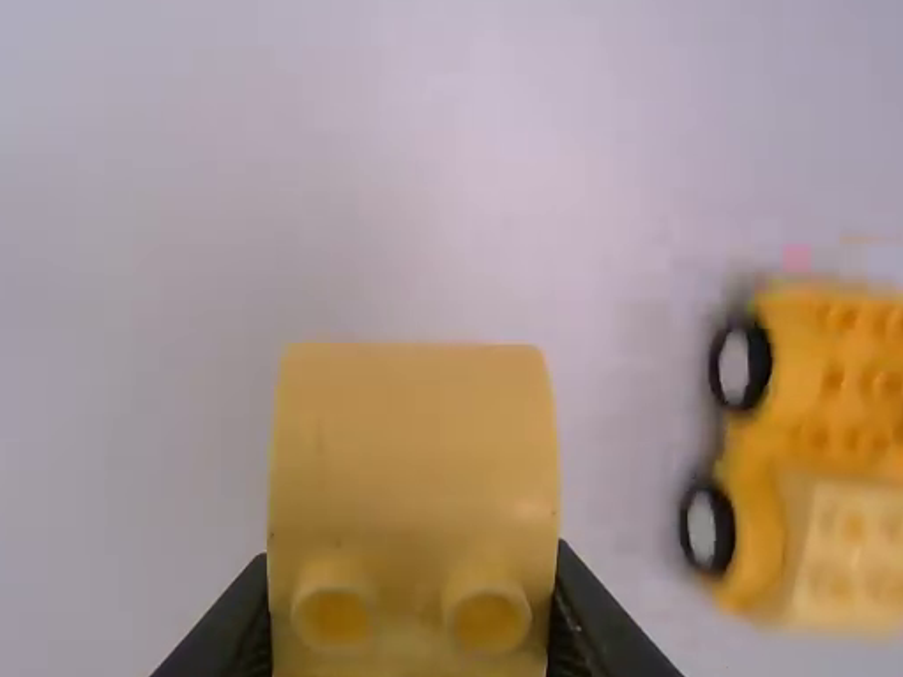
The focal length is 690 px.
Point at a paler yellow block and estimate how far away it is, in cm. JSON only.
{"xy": [863, 550], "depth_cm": 17.0}
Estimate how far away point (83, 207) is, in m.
0.192
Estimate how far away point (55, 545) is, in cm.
20.9
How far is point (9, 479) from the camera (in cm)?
20.5
